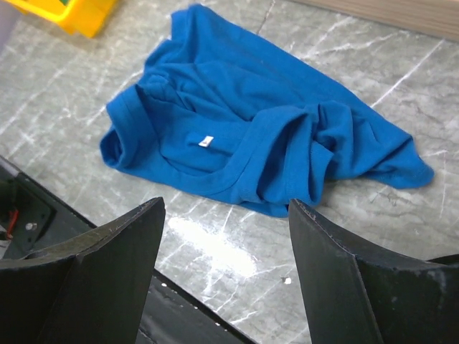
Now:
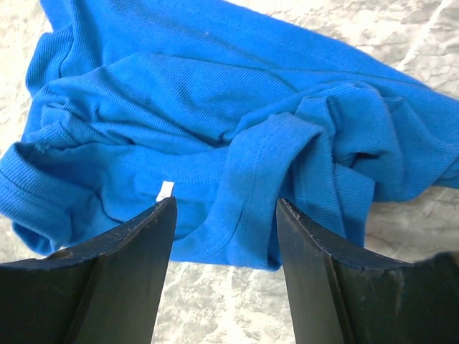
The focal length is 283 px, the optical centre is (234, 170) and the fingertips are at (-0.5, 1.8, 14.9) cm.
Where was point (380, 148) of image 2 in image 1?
[341, 135]
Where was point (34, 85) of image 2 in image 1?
[149, 64]
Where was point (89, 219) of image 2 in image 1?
[147, 155]
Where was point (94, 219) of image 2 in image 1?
[150, 156]
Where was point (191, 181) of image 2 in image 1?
[224, 137]
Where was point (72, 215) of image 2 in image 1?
[139, 146]
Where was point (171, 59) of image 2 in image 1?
[236, 68]
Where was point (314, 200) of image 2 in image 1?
[295, 157]
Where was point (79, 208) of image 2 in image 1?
[145, 145]
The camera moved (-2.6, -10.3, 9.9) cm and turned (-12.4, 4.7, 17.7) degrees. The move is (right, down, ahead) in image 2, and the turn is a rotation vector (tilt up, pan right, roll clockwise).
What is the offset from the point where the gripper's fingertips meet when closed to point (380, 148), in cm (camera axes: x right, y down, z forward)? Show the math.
Same point in image 1: (341, 135)
Lens distortion: small
Without the rotation = (341, 135) rotated by (12.4, -4.7, -17.7) degrees = (296, 43)
Shift in y = 43 − 148 = -105 px
Pixels from centre = 43 − 170 = -127 px
Depth = (focal length × move down − pixels from centre × move ahead) / shift = (283 × (-10.3) − (-127) × 9.9) / (-105) = (-2914.9 − (-1257.3)) / (-105) = -1657.6 / (-105) = 15.8 cm
Right of the camera = (x − centre x) × depth / focal length = (380 − 234) × 15.8 / 283 = 8.2 cm
Down from the camera = (y − centre y) × depth / focal length = (148 − 170) × 15.8 / 283 = -1.2 cm
Offset = (right, down, depth) − fingertips = (8.2, -1.2, 15.8) − (-0.5, 1.8, 14.9) = (8.7, -3.0, 0.9) cm
Is that point where the fingertips would close? no
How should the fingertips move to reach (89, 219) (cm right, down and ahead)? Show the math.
Same point in image 1: (147, 155)
Lens distortion: small
Without the rotation = (147, 155) rotated by (12.4, -4.7, -17.7) degrees = (108, 124)
Shift in y = 124 − 219 = -95 px
Pixels from centre = 124 − 170 = -46 px
Depth = (focal length × move down − pixels from centre × move ahead) / shift = (283 × (-10.3) − (-46) × 9.9) / (-95) = (-2914.9 − (-455.4)) / (-95) = -2459.5 / (-95) = 25.9 cm
Right of the camera ≈ -13.5 cm
Down from the camera ≈ 4.6 cm
Offset = (right, down, depth) − fingertips = (-13.5, 4.6, 25.9) − (-0.5, 1.8, 14.9) = (-13.0, 2.8, 11.0) cm
Is that point where the fingertips would close? no
